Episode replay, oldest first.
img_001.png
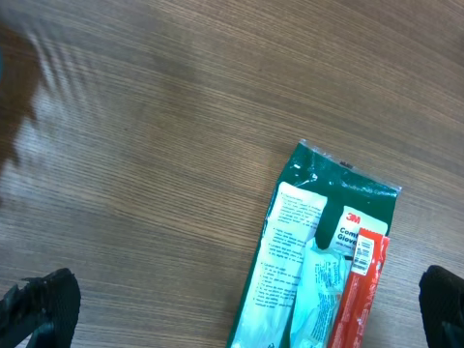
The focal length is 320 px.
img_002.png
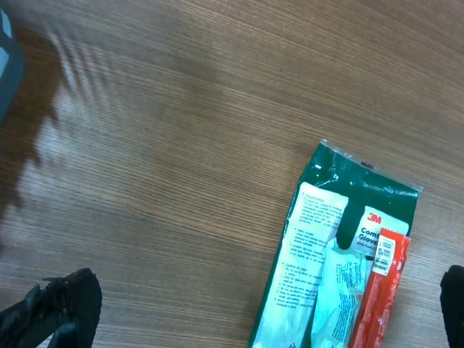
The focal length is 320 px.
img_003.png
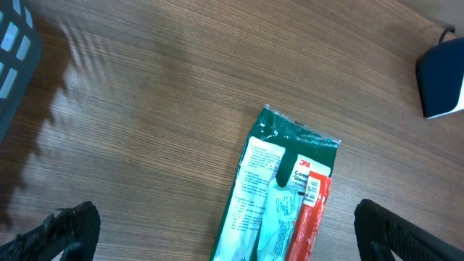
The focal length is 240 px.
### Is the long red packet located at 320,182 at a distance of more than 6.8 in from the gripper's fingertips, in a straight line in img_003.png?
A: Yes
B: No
A

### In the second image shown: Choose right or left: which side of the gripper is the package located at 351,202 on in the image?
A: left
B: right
B

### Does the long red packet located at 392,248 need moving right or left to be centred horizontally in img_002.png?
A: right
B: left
B

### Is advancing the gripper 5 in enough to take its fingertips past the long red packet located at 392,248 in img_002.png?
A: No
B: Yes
A

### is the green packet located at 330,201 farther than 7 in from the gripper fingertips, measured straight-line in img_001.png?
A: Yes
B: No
A

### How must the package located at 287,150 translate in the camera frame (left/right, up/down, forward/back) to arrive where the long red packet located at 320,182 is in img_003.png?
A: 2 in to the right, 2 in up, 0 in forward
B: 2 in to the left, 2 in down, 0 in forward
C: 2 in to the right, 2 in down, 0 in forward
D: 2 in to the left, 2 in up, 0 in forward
C

